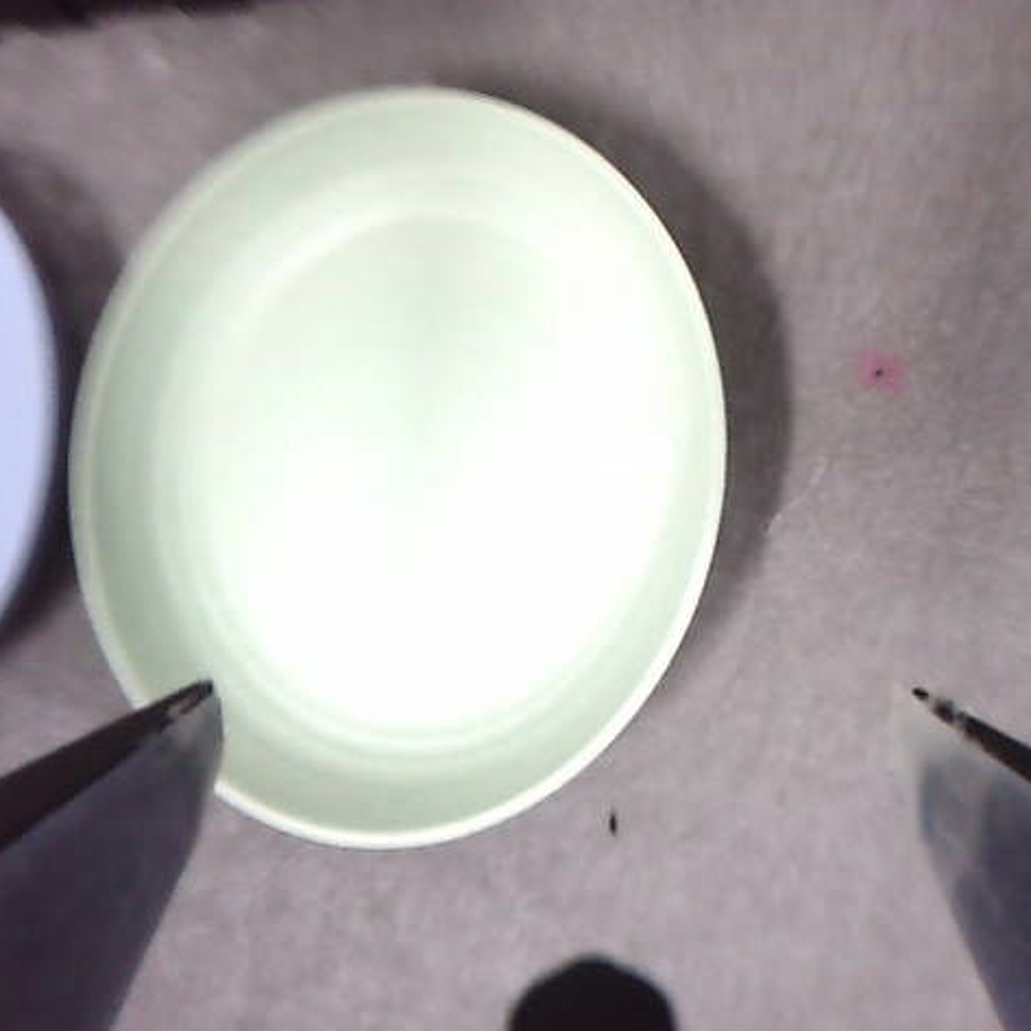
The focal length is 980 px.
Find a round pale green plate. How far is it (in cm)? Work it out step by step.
Position in the image: (402, 458)
Endpoints: (398, 88), (398, 846)
Size in pixels = 846 - 88 = 758 px
True size ≈ 19.9 cm
Depth = focal length * true size / size in pixels = 980 * 19.9 / 758 = 25.7 cm
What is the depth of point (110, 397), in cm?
31.5
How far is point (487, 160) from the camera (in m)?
0.27
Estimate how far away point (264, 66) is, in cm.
31.1
